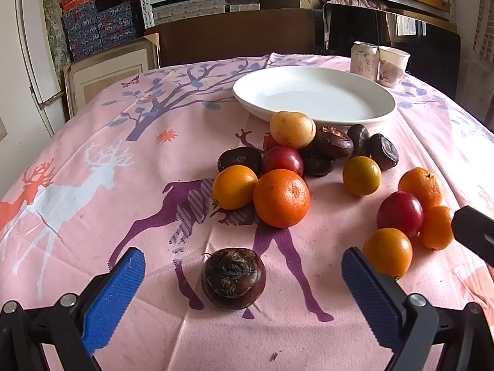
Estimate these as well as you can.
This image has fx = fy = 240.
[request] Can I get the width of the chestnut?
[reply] About 4.1 cm.
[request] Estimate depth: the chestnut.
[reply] About 13.5 cm.
